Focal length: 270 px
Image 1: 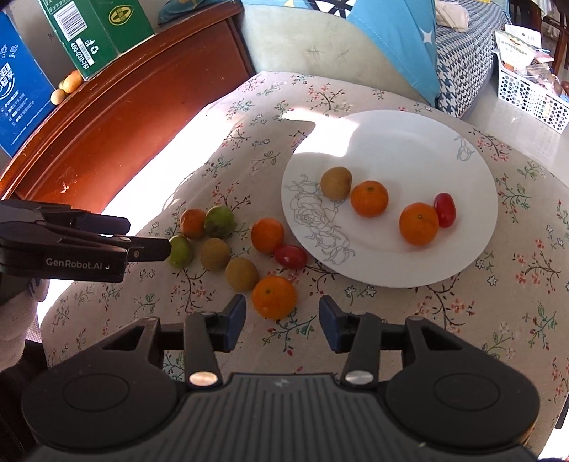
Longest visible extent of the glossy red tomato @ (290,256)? Approximately 2.8 centimetres.
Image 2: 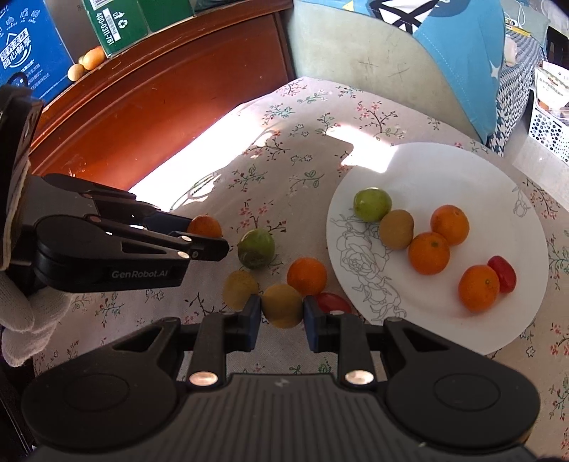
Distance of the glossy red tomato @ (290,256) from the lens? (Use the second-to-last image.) Approximately 20.8 centimetres.
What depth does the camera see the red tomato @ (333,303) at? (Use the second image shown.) Approximately 17.3 centimetres.
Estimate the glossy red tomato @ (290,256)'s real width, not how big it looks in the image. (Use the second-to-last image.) Approximately 1.9 centimetres.
